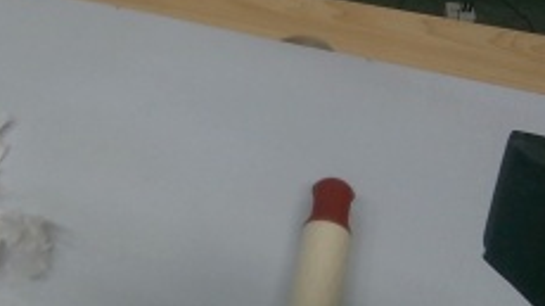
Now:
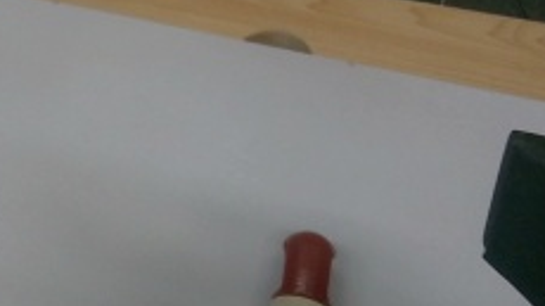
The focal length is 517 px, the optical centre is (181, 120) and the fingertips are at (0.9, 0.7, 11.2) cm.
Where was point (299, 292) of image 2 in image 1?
[326, 218]
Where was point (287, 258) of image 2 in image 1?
[315, 198]
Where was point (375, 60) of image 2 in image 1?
[389, 60]
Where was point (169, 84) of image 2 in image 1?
[215, 72]
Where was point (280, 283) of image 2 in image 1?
[309, 215]
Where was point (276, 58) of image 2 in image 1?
[304, 53]
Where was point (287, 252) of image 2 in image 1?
[315, 193]
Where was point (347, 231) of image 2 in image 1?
[364, 185]
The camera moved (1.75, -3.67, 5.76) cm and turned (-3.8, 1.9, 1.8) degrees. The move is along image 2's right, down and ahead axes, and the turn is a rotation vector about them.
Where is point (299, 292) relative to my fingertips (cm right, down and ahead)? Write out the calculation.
Same point in image 1: (326, 218)
Lens distortion: small
With the camera's turn undone = (326, 218) rotated by (3.8, -1.9, -1.8) degrees = (309, 178)
Parallax in y = 178 - 292 = -114 px
Pixels from centre = 178 - 120 = 58 px
Depth = (focal length · move down - pixels from centre · move ahead) / parallax = (517 · (-3.67) - 58 · 5.76) / (-114) = (-1897.39 - 334.08) / (-114) = -2231.47 / (-114) = 19.6 cm
Right of the camera = (x - centre x) · depth / focal length = (299 - 181) · 19.6 / 517 = 4.5 cm
Down from the camera = (y - centre y) · depth / focal length = (292 - 120) · 19.6 / 517 = 6.5 cm
Offset = (right, down, depth) - fingertips = (4.5, 6.5, 19.6) - (0.9, 0.7, 11.2) = (3.6, 5.8, 8.4) cm
Between the fingers? no
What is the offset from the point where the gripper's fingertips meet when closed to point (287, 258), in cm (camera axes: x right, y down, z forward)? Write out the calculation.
Same point in image 1: (315, 198)
Lens distortion: small
With the camera's turn undone = (315, 198) rotated by (3.8, -1.9, -1.8) degrees = (298, 159)
Parallax in y = 159 - 258 = -99 px
Pixels from centre = 159 - 120 = 39 px
Depth = (focal length · move down - pixels from centre · move ahead) / parallax = (517 · (-3.67) - 39 · 5.76) / (-99) = (-1897.39 - 224.64) / (-99) = -2122.03 / (-99) = 21.4 cm
Right of the camera = (x - centre x) · depth / focal length = (287 - 181) · 21.4 / 517 = 4.4 cm
Down from the camera = (y - centre y) · depth / focal length = (258 - 120) · 21.4 / 517 = 5.7 cm
Offset = (right, down, depth) - fingertips = (4.4, 5.7, 21.4) - (0.9, 0.7, 11.2) = (3.5, 5.0, 10.2) cm
Between the fingers? no
